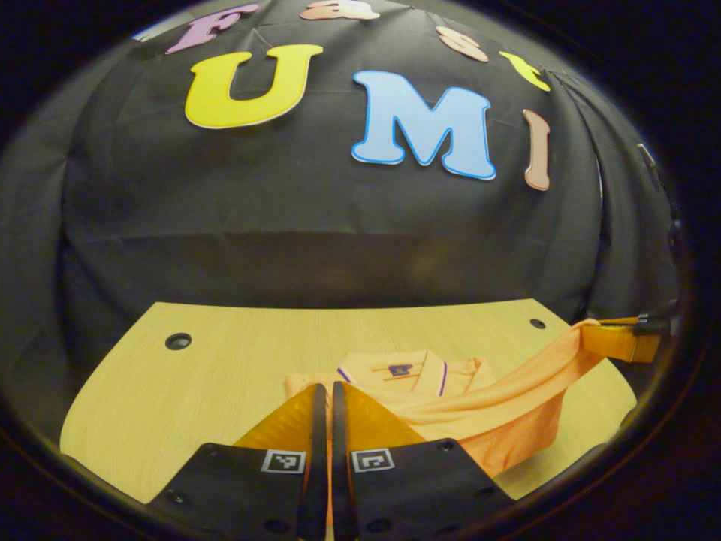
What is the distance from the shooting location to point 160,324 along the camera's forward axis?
369mm

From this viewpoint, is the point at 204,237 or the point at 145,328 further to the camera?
the point at 204,237

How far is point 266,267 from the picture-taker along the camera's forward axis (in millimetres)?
548

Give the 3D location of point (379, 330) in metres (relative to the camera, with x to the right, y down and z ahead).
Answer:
(0.041, 0.137, 0.468)

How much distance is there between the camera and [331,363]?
1.207 ft

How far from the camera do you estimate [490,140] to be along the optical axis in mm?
543

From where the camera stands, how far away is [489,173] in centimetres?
57.0

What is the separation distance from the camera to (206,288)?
1.734ft

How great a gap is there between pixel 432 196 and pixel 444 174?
0.269 feet

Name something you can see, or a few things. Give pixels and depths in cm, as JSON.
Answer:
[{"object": "wooden worktop", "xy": [184, 397], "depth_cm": 23.2}]

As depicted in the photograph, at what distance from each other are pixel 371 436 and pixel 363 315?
0.433 metres

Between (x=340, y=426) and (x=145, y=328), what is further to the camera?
(x=145, y=328)

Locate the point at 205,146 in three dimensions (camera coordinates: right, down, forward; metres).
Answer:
(-0.360, -0.351, 0.417)

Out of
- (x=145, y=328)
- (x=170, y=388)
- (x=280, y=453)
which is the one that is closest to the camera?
(x=280, y=453)

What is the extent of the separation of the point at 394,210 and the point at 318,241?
0.204m

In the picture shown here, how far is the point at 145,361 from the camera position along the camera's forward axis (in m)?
0.264

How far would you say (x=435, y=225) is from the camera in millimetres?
595

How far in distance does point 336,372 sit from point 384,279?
32.4 cm
